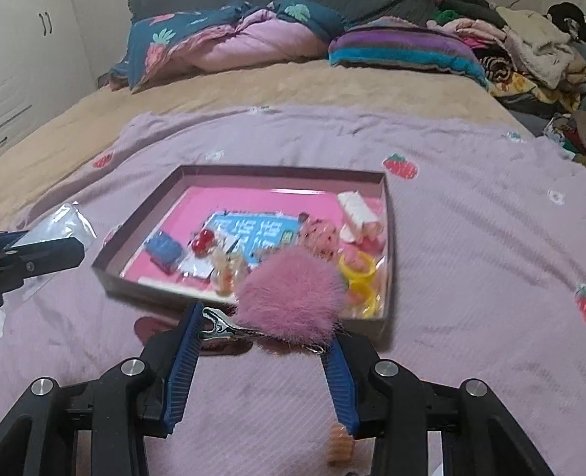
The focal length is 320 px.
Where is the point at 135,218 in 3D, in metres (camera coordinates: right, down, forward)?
(-0.202, -0.025, 0.368)

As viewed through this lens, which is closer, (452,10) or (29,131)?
(452,10)

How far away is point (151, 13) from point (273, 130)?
2008mm

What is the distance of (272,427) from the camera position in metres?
0.21

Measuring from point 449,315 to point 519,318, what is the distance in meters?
0.08

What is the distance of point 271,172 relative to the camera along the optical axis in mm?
431

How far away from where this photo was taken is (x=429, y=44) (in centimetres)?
93.8

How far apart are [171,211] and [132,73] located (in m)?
1.17

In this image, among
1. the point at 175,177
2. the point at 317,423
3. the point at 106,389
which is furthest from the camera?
the point at 175,177

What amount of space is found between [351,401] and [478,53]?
5.471ft

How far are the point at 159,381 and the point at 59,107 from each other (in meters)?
2.87

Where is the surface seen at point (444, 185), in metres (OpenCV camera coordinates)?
(0.222, -0.074, 0.415)

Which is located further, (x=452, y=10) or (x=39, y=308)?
(x=452, y=10)

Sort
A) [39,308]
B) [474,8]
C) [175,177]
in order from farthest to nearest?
[474,8] → [175,177] → [39,308]

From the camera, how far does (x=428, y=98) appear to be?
0.75 m

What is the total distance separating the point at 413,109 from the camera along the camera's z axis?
0.68 m

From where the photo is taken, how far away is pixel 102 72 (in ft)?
7.15

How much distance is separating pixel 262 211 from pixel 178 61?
3.700 feet

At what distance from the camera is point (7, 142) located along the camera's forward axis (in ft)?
4.90

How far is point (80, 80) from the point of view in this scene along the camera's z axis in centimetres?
206.6

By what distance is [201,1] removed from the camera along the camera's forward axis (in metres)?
1.60

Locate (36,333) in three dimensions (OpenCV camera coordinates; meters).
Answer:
(-0.293, 0.115, 0.261)
